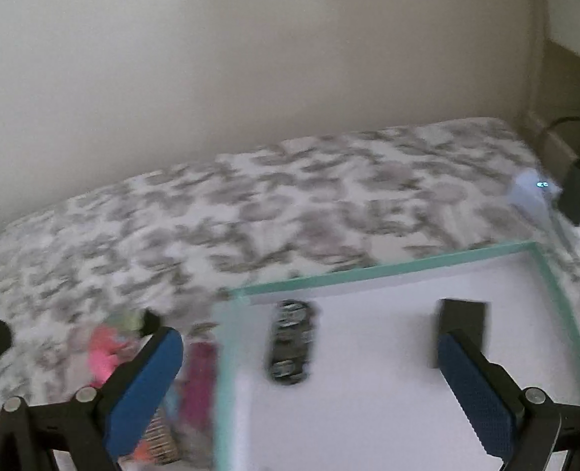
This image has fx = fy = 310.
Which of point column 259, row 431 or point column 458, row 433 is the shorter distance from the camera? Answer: point column 458, row 433
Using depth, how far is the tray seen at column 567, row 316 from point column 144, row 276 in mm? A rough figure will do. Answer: 454 mm
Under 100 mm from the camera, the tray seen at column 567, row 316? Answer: no
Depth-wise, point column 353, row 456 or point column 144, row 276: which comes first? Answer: point column 353, row 456
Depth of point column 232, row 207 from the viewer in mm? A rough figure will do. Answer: 400 mm
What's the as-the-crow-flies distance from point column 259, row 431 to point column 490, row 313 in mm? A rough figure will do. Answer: 219 mm
